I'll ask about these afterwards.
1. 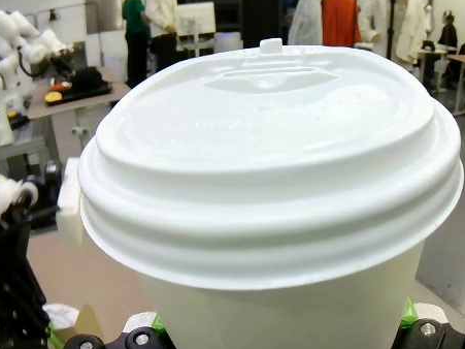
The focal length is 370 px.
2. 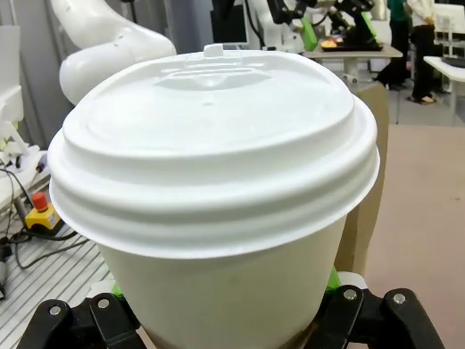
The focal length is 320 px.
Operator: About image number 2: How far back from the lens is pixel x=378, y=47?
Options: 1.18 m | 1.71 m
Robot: 1.71 m
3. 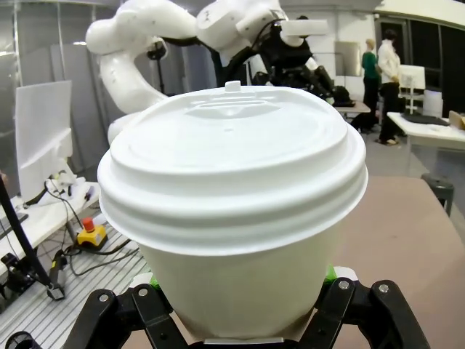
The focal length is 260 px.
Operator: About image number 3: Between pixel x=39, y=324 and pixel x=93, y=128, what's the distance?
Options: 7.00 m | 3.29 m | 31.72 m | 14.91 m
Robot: 3.29 m
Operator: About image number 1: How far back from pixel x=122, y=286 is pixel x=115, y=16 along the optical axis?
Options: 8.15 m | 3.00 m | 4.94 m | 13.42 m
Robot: 4.94 m
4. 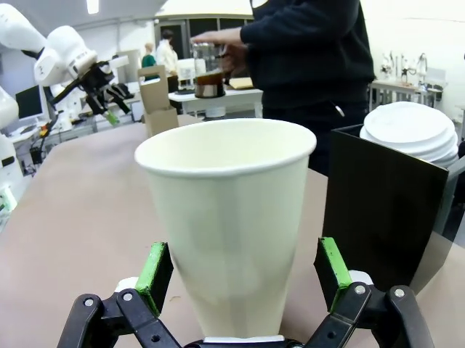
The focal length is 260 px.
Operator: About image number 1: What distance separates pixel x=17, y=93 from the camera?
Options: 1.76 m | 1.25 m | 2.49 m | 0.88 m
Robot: 2.49 m
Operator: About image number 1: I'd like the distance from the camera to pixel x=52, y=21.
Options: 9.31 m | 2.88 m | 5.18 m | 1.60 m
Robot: 5.18 m
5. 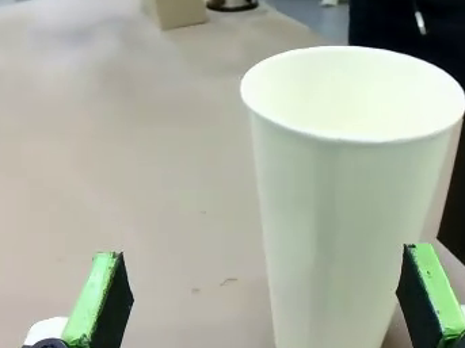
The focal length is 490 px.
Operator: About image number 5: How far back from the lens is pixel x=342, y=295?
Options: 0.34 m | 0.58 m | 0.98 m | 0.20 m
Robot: 0.20 m
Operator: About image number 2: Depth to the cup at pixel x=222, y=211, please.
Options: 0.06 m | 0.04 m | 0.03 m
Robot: 0.06 m
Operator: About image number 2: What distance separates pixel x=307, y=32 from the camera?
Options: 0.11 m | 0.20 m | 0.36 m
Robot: 0.36 m
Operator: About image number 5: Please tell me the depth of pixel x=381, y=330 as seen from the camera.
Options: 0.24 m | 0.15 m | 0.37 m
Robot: 0.24 m
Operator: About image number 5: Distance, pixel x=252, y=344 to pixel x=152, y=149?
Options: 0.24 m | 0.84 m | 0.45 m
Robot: 0.24 m
